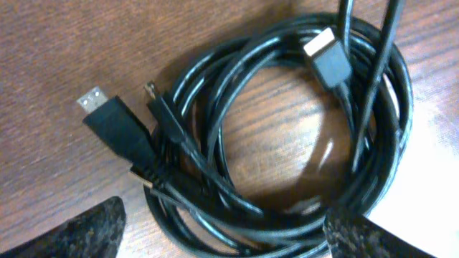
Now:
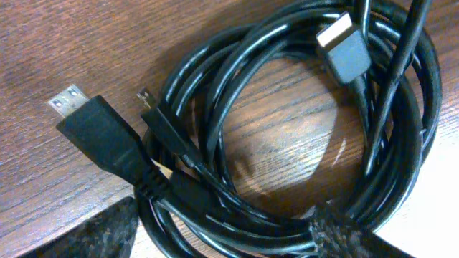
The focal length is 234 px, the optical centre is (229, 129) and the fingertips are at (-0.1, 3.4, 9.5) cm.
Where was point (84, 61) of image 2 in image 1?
[109, 72]
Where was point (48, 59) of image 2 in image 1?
[79, 70]
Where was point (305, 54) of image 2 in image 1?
[297, 62]
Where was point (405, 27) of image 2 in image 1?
[379, 42]
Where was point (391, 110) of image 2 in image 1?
[373, 113]
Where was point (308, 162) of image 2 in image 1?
[306, 158]
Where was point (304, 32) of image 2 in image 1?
[294, 44]
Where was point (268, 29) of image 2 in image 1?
[263, 40]
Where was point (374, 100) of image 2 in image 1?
[357, 104]
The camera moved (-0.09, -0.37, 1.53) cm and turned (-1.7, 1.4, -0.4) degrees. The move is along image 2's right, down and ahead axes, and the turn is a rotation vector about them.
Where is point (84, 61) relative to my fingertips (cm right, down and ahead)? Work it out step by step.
Same point in image 1: (109, 72)
Lens distortion: small
With the camera's turn undone = (109, 72) rotated by (1.7, -1.4, 0.4) degrees = (101, 63)
Disparity in x = 101 - 84 = 17 px
Pixels from centre = 101 - 229 = -128 px
Depth = (focal length × move right - pixels from centre × move ahead) / disparity = (234 × (-0.09) - (-128) × 1.53) / 17 = (-21.06 - (-195.84)) / 17 = 174.78 / 17 = 10.3 cm
Right of the camera = (x - centre x) × depth / focal length = (84 - 229) × 10.3 / 234 = -6.4 cm
Down from the camera = (y - centre y) × depth / focal length = (61 - 129) × 10.3 / 234 = -3.0 cm
Offset = (right, down, depth) - fingertips = (-6.4, -3.0, 10.3) - (-0.1, 3.4, 9.5) = (-6.3, -6.4, 0.8) cm
Between the fingers? no
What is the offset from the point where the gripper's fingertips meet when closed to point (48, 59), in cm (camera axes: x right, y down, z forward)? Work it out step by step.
Same point in image 1: (79, 70)
Lens distortion: small
With the camera's turn undone = (79, 70) rotated by (1.7, -1.4, 0.4) degrees = (70, 60)
Disparity in x = 70 - 48 = 22 px
Pixels from centre = 70 - 229 = -159 px
Depth = (focal length × move right - pixels from centre × move ahead) / disparity = (234 × (-0.09) - (-159) × 1.53) / 22 = (-21.06 - (-243.27)) / 22 = 222.21 / 22 = 10.1 cm
Right of the camera = (x - centre x) × depth / focal length = (48 - 229) × 10.1 / 234 = -7.8 cm
Down from the camera = (y - centre y) × depth / focal length = (59 - 129) × 10.1 / 234 = -3.0 cm
Offset = (right, down, depth) - fingertips = (-7.8, -3.0, 10.1) - (-0.1, 3.4, 9.5) = (-7.7, -6.4, 0.6) cm
Between the fingers? no
